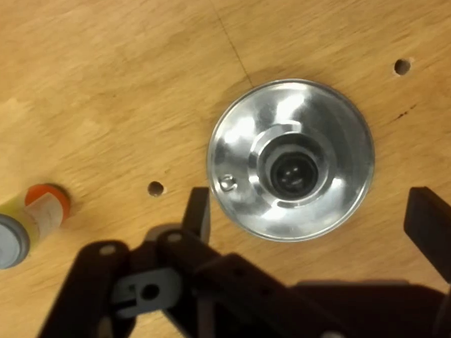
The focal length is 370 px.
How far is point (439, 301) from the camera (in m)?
0.09
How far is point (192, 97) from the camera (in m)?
0.21
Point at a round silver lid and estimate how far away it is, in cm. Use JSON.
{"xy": [291, 155], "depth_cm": 18.9}
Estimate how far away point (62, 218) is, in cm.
21.5
